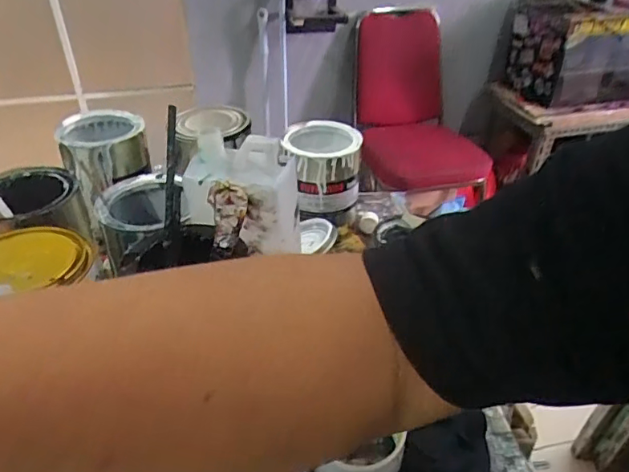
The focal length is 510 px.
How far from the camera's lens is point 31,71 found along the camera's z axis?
1733 millimetres

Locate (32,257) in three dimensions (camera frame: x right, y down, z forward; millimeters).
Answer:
(-240, 18, 439)

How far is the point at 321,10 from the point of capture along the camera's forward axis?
1570 mm

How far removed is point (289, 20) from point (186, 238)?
1325 millimetres

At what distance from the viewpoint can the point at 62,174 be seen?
56.8cm

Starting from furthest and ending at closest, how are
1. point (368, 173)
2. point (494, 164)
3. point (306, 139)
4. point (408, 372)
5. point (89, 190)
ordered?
point (494, 164), point (368, 173), point (306, 139), point (89, 190), point (408, 372)

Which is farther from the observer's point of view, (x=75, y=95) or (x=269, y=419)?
(x=75, y=95)

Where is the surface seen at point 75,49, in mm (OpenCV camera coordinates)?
(-860, -672, 1855)

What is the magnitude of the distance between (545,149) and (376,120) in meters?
0.68

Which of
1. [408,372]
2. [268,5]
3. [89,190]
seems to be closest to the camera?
[408,372]

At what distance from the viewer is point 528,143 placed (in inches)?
76.38

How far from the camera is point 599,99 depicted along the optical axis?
2039 mm

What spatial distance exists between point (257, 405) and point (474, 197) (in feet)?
6.89

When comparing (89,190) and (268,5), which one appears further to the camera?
(268,5)

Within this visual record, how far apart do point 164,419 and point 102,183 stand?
56.6cm

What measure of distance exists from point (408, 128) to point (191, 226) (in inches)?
61.45

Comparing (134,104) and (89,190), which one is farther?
(134,104)

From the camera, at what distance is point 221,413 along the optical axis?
15.8cm

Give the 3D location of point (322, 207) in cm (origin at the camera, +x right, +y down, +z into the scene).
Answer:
(1.0, -3.8, 69.4)

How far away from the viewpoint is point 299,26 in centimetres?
164.1

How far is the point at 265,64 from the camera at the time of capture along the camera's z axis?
5.659 feet

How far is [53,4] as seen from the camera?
1656 mm

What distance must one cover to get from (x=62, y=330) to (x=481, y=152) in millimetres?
1979
